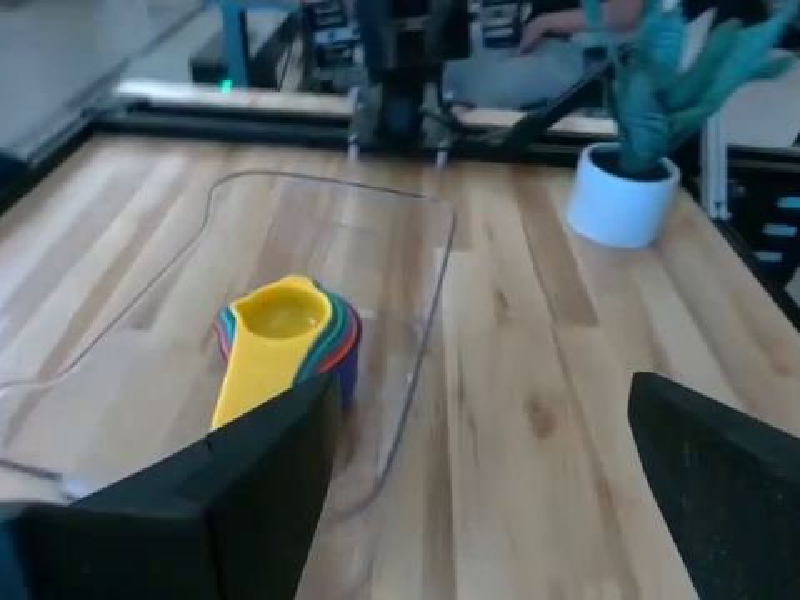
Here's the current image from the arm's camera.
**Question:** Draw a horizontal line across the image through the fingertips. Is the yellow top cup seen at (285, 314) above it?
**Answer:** Yes.

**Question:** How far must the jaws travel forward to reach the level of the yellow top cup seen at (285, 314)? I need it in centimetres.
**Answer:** Around 21.3 centimetres.

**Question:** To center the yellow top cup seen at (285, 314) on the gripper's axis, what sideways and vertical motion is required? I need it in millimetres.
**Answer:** Left 108 millimetres, down 63 millimetres.

